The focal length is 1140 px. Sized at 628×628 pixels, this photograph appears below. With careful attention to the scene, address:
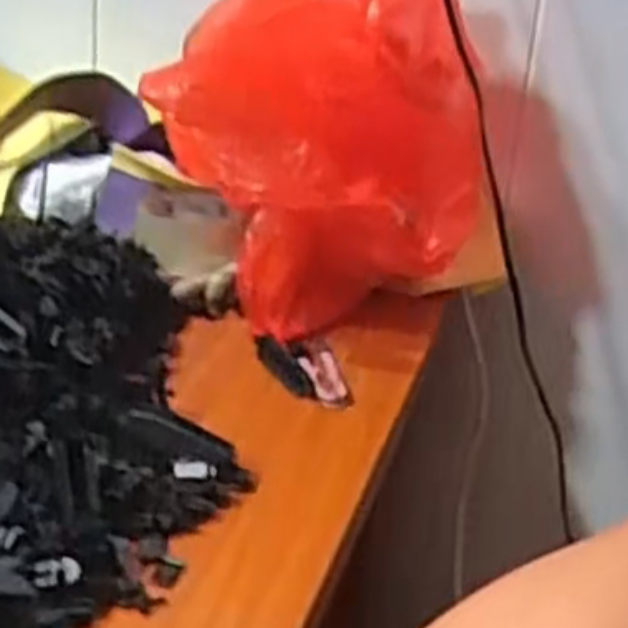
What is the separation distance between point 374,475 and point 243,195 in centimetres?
20.1

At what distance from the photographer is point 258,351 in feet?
2.70

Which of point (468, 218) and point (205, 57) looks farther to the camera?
point (468, 218)

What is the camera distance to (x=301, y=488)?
692 millimetres

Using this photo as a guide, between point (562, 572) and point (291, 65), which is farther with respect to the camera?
point (291, 65)

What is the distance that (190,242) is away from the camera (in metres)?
0.92

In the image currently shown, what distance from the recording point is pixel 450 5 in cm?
91.9

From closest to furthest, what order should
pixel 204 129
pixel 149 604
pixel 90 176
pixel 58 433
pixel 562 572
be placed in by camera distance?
1. pixel 562 572
2. pixel 149 604
3. pixel 58 433
4. pixel 204 129
5. pixel 90 176

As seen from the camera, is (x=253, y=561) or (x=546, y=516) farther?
(x=546, y=516)

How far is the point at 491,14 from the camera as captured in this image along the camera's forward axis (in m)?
0.97

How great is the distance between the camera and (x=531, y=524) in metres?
0.99

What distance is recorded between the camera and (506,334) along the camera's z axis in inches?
36.82

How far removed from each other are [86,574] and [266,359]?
272mm

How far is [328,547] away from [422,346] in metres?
0.26

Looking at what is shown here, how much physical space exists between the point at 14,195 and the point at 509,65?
0.46 metres

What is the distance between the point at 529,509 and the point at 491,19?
0.42m

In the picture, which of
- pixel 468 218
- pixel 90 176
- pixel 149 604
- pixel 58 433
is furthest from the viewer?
pixel 90 176

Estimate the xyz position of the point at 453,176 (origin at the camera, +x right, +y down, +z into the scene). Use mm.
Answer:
(120, -119, 977)

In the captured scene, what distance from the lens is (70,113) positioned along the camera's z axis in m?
1.10

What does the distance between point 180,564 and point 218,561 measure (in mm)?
22

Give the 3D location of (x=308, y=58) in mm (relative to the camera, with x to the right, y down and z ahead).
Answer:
(-4, -177, 786)

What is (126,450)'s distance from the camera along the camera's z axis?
66.1cm

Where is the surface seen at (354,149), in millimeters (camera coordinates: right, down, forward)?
(32, -129, 890)
